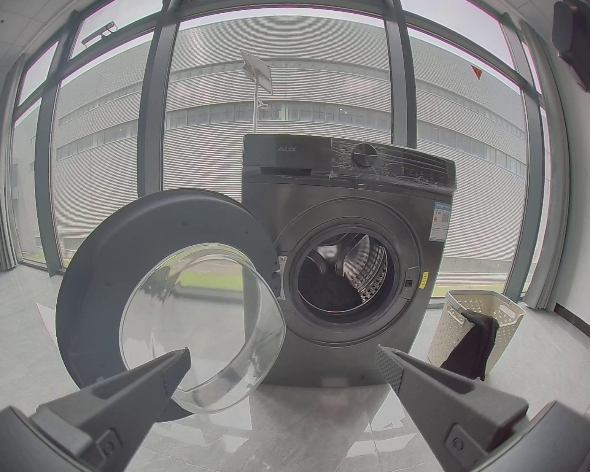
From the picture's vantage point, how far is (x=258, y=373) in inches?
13.11

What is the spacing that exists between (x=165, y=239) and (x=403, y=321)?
27.08 inches

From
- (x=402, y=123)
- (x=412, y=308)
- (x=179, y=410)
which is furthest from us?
(x=402, y=123)

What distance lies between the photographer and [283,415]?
511mm

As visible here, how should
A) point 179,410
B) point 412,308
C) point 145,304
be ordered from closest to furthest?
point 145,304 < point 179,410 < point 412,308

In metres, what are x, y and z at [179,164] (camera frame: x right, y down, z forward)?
(-0.713, -0.461, 1.086)

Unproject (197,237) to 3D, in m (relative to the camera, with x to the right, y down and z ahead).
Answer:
(-0.149, 0.001, 0.281)

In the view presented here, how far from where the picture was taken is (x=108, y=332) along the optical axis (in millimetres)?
172

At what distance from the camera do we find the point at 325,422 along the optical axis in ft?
1.621

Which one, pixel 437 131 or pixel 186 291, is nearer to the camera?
pixel 186 291

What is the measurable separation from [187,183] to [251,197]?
2.860 ft

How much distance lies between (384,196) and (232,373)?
0.552m

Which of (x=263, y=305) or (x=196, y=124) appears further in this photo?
(x=196, y=124)

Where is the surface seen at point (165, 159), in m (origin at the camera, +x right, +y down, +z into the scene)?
(-0.818, -0.510, 1.074)

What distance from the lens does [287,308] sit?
0.558 metres

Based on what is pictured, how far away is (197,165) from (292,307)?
1019 millimetres

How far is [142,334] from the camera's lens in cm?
21.3

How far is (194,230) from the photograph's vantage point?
27.6cm

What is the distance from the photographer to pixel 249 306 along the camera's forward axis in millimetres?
368

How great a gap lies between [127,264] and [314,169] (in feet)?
1.370

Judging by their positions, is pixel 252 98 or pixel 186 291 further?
pixel 252 98

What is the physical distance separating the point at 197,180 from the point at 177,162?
185 mm

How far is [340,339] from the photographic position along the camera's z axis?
58.0 centimetres
